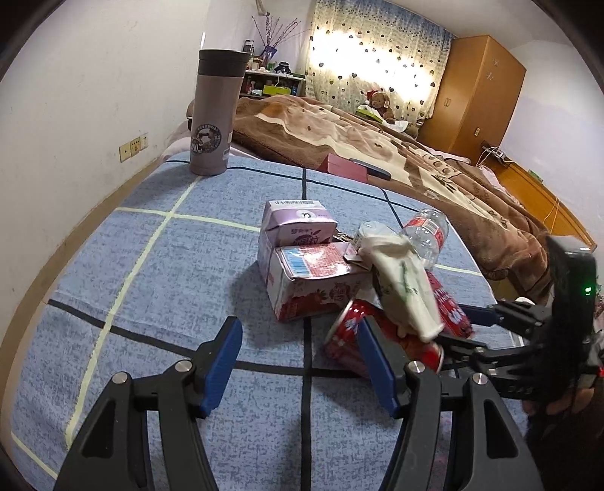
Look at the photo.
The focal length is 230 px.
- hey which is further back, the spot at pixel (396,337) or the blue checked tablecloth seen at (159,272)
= blue checked tablecloth seen at (159,272)
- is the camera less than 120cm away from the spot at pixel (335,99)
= No
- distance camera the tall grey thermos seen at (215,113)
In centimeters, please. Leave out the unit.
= 26.0
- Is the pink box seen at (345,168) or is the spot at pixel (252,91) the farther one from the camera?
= spot at pixel (252,91)
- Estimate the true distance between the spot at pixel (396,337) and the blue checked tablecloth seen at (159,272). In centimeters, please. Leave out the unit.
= 20.6
